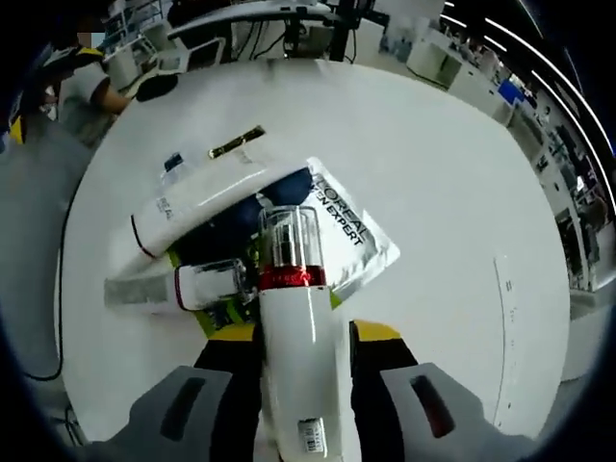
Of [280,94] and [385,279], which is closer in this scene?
[385,279]

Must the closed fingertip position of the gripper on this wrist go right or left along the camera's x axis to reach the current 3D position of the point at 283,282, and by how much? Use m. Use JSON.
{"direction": "left", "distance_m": 0.022}

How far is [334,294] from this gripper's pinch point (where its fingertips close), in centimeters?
1.9

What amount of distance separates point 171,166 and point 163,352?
0.179 metres

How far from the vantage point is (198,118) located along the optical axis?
21.2 centimetres

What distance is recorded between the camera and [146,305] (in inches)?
3.89

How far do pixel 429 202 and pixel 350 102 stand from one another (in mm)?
181

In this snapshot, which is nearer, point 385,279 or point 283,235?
point 283,235

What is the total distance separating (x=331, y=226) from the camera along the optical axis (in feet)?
0.528

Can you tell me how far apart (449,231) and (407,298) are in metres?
0.092

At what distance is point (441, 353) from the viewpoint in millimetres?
126

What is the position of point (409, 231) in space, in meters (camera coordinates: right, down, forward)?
(0.097, -0.001, 0.170)

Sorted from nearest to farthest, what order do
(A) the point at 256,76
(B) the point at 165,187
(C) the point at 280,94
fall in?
(B) the point at 165,187, (C) the point at 280,94, (A) the point at 256,76

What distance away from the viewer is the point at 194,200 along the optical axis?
0.138 meters

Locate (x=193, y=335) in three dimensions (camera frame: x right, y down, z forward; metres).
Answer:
(-0.082, 0.077, 0.121)

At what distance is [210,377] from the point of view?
5.2cm

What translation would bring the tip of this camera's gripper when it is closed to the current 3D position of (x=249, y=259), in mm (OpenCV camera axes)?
(-51, -35, 18)

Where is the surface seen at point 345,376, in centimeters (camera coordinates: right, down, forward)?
(3.0, 10.5, 11.9)

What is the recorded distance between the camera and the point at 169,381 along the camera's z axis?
0.046m

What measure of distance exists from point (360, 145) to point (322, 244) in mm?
129

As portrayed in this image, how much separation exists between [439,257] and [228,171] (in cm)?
20.5

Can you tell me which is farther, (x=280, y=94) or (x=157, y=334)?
(x=280, y=94)

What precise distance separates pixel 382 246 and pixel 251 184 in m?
0.117

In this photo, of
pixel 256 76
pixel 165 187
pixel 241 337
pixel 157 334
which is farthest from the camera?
pixel 256 76

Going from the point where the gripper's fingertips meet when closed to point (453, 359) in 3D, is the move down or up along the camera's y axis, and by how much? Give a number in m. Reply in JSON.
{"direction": "down", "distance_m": 0.064}

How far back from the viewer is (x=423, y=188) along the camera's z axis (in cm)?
19.4

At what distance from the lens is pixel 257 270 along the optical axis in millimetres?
143
